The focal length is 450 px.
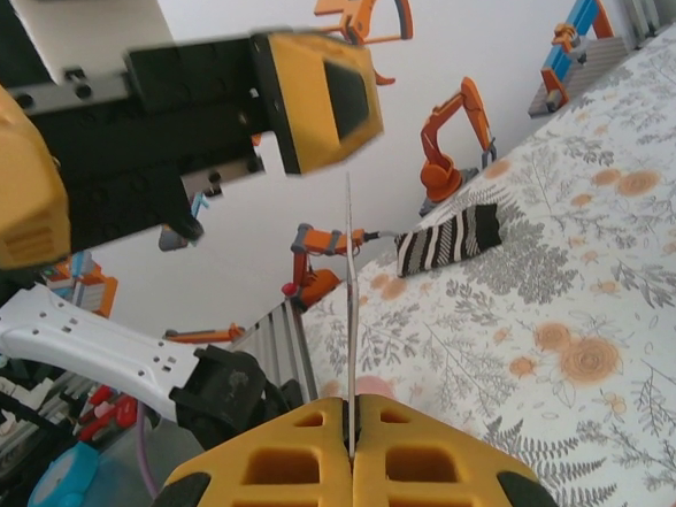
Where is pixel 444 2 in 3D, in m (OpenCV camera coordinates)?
(0.156, -0.367, 0.656)

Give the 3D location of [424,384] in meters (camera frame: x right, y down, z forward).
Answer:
(0.088, 0.133, 0.458)

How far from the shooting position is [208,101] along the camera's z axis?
0.195 meters

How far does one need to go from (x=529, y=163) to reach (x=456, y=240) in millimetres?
163

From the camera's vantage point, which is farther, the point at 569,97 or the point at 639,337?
the point at 569,97

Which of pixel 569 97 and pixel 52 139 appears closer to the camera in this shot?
pixel 52 139

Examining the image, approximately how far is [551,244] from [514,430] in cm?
21.6

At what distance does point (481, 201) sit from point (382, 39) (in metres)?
0.278

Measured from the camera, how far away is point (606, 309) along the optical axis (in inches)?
15.22

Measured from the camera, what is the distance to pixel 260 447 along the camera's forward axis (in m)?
0.071

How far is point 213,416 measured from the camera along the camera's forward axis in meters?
0.418

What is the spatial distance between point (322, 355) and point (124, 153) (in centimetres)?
46.8

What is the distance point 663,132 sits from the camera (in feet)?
1.629

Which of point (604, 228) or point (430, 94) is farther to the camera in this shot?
point (430, 94)

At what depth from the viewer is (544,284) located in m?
0.453

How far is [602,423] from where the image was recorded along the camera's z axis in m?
0.323

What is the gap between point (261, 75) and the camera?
20.3 centimetres

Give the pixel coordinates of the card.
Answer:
(350, 291)
